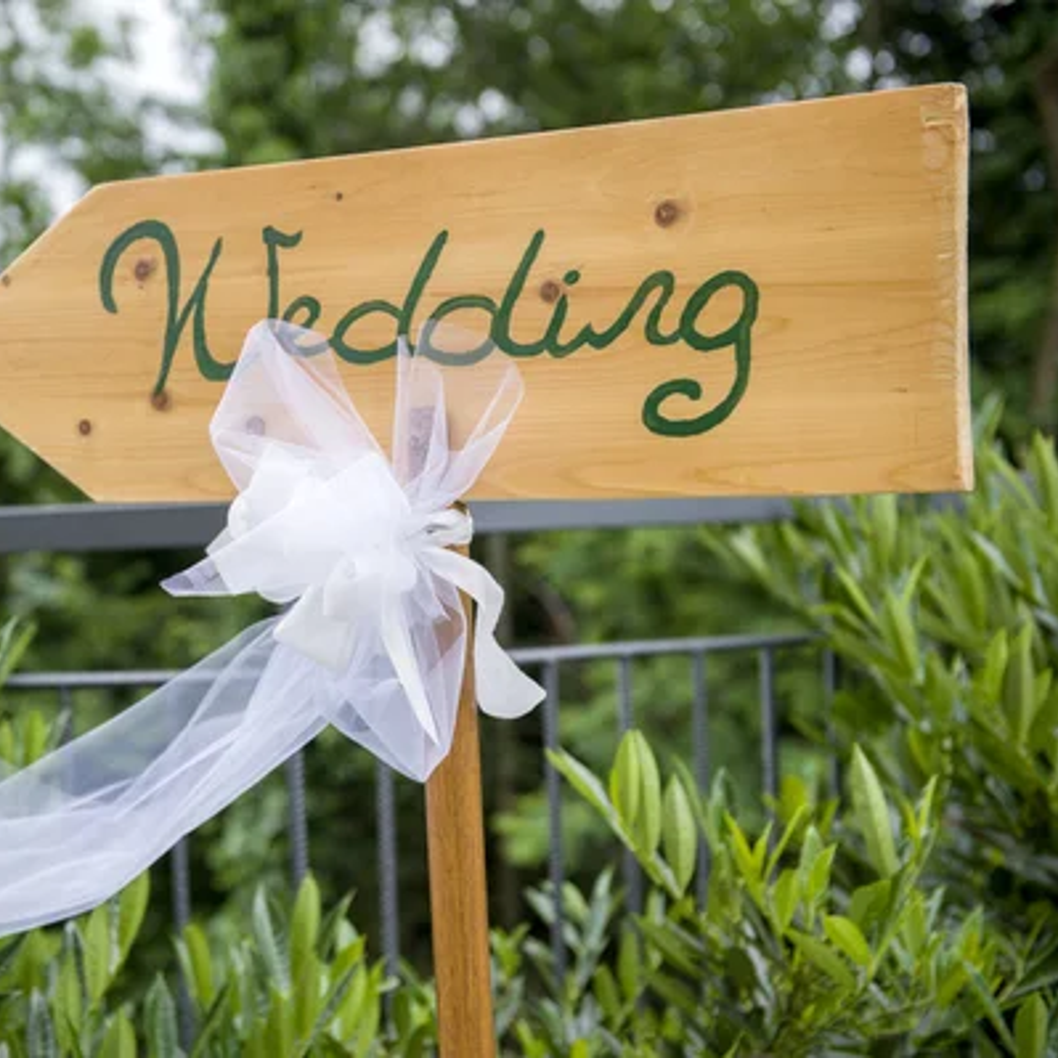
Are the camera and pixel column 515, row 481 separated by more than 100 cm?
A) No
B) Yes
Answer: B)
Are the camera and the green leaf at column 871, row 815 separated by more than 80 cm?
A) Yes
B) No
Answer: A)
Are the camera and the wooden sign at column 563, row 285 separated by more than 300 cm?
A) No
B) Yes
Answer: A)
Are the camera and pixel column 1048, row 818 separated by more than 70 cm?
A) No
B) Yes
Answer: B)
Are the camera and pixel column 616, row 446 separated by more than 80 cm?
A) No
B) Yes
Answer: B)
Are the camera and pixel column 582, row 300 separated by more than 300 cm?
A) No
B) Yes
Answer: A)
